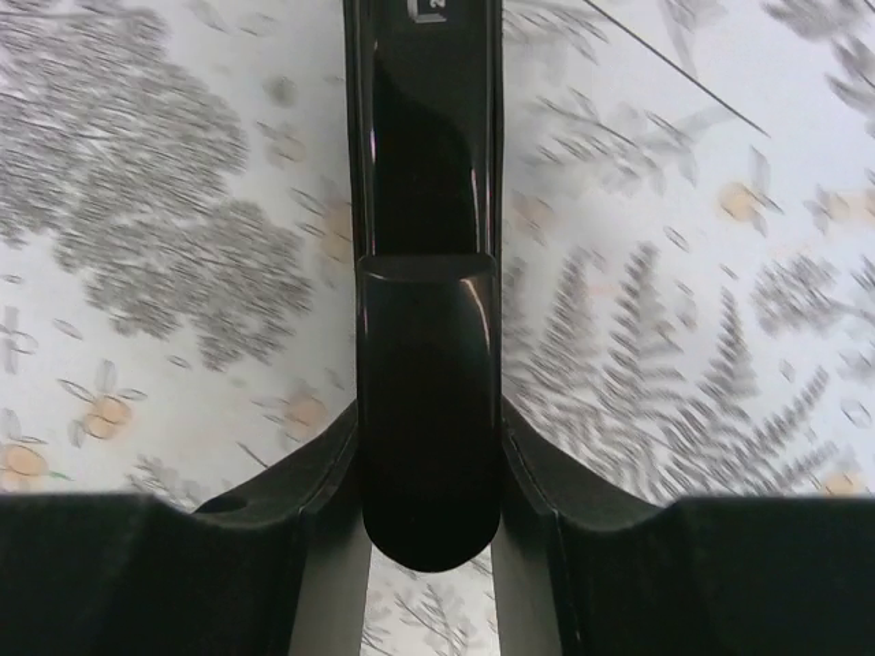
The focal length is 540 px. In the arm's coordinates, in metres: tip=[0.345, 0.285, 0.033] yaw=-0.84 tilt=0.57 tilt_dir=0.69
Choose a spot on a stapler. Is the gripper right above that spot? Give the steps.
Stapler: at (429, 472)
Going straight down, the gripper lands at: (433, 403)
Offset right in the picture ≈ -0.001 m
Offset up in the picture ≈ 0.008 m, ignoring height (the point only appears below the landing spot because of the viewpoint)
Picture right, in the arm's axes = (cos(yaw), sin(yaw)) = (cos(-0.84), sin(-0.84)) = (0.667, -0.745)
Picture up, in the arm's axes = (-sin(yaw), cos(yaw)) = (0.745, 0.667)
Move = offset right · picture right + offset up · picture up = -0.001 · (0.667, -0.745) + 0.008 · (0.745, 0.667) = (0.005, 0.006) m
New position = tip + move = (0.345, 0.285) + (0.005, 0.006) = (0.350, 0.291) m
Distance to move = √(0.005² + 0.006²) = 0.008 m
Lined up (within 0.02 m)? 0.008 < 0.02, so yes
